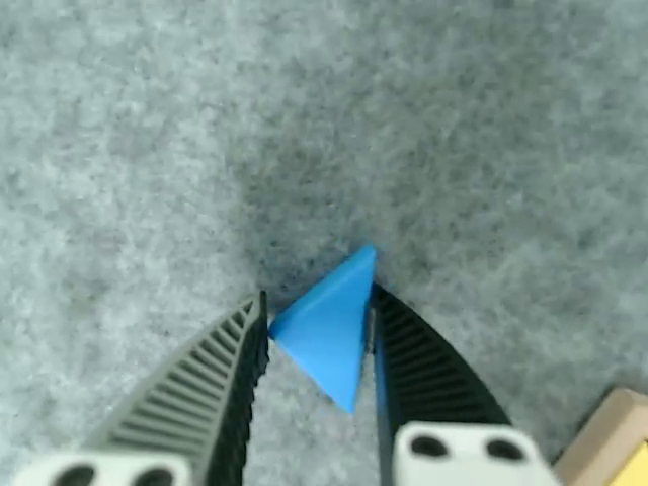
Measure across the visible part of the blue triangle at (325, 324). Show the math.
True size ≈ 2.4 cm
Endpoints: (275, 317), (366, 330)
Size in the image = √((366 - 275)² + (330 - 317)²) = 92 px
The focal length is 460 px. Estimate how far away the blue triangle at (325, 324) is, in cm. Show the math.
Depth = focal length · true size / size in the image = 460 · 2.4 / 92 = 12.0 cm
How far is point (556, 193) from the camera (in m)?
0.114
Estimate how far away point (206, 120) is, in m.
0.108
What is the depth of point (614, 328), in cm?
12.6
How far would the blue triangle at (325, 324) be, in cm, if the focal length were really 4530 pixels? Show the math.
Depth = focal length · true size / size in the image = 4530 · 2.4 / 92 = 118.2 cm
